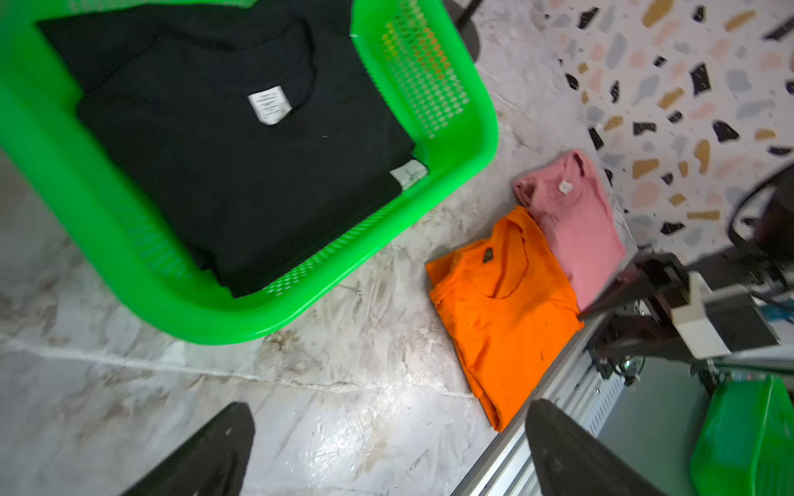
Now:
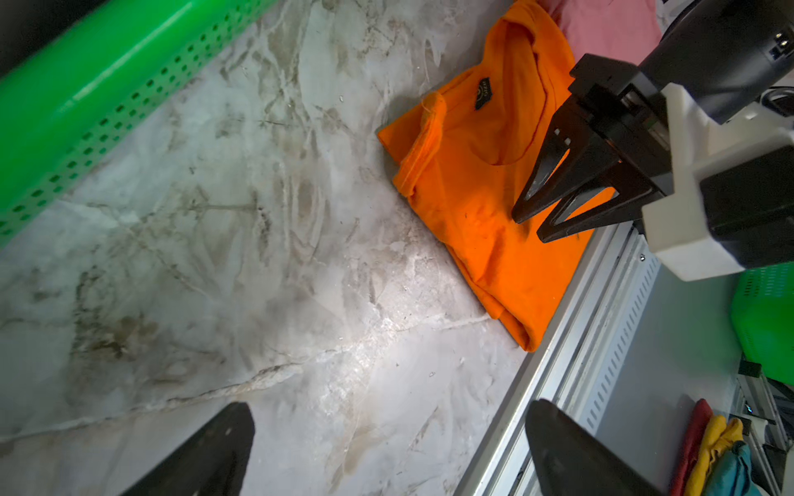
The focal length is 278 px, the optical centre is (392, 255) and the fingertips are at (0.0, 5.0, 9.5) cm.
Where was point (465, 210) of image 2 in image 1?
[467, 320]
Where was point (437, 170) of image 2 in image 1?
[456, 293]
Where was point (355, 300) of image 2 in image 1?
[393, 357]
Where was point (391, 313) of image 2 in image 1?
[412, 371]
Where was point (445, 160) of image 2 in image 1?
[461, 288]
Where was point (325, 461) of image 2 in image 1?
[355, 455]
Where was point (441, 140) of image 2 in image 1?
[460, 277]
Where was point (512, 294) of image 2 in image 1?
[490, 383]
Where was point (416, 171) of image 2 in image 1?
[444, 291]
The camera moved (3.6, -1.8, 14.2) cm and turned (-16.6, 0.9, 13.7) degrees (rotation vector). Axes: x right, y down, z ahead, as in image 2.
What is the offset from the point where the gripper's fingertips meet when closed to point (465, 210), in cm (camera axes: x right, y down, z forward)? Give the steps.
Same point in image 1: (467, 320)
Lens distortion: small, but non-square pixels can throw off triangulation
Depth by eye ≈ 21.3 cm
Right of the camera ≈ 5.6 cm
Down from the camera ≈ -3.2 cm
From the fingertips = (right, down, depth) − fingertips = (5.6, -3.2, 21.3) − (0.0, 5.0, 9.5) = (5.6, -8.2, 11.8) cm
Between the fingers? no
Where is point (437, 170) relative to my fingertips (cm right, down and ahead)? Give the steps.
Same point in image 1: (456, 293)
Lens distortion: small, but non-square pixels can throw off triangulation
Depth by eye ≈ 20.4 cm
Right of the camera ≈ 3.3 cm
Down from the camera ≈ -5.8 cm
From the fingertips = (right, down, depth) − fingertips = (3.3, -5.8, 20.4) − (0.0, 5.0, 9.5) = (3.3, -10.8, 10.9) cm
Between the fingers? no
